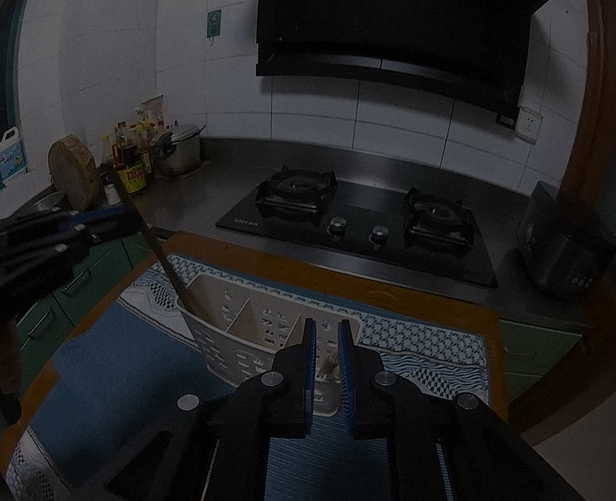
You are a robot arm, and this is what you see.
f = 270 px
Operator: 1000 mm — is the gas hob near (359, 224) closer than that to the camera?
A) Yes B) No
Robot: A)
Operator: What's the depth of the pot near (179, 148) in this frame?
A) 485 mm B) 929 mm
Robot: B)
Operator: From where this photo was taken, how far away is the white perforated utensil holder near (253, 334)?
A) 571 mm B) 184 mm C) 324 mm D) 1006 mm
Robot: C)
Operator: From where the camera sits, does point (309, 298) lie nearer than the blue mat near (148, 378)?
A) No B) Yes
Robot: A)
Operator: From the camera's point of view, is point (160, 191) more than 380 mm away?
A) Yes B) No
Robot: A)
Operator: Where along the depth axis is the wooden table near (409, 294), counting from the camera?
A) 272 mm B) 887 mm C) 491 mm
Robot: C)
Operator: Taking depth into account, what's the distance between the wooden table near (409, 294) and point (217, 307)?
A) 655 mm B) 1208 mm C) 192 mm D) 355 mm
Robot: D)
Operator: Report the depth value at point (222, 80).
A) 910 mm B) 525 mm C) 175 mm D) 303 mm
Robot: A)
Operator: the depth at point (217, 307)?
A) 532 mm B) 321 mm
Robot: B)
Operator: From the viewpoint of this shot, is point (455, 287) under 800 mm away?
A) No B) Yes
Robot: B)
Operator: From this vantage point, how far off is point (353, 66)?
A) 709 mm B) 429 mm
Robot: A)
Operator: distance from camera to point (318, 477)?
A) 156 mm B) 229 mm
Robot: B)
